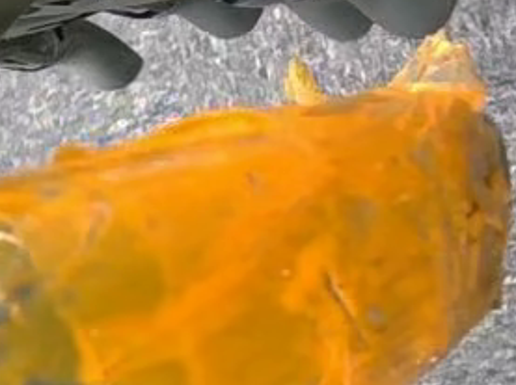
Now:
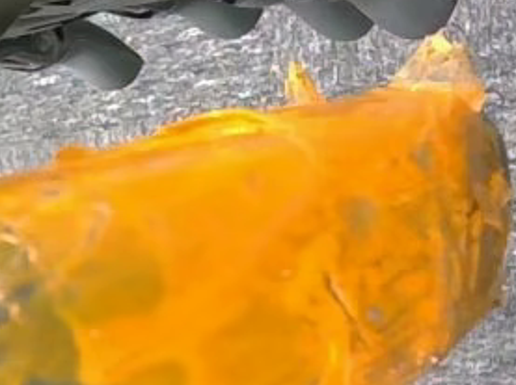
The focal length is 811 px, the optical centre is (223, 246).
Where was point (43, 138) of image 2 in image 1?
out of view
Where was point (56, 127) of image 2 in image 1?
hidden
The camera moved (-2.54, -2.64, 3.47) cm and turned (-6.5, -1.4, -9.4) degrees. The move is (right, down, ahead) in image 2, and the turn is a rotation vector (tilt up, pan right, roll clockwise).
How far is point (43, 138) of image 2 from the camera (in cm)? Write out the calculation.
In image 1: out of view, so can't triangulate
Estimated depth: about 96.8 cm
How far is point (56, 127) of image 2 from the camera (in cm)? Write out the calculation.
In image 1: hidden, so can't triangulate
Estimated depth: about 94.8 cm
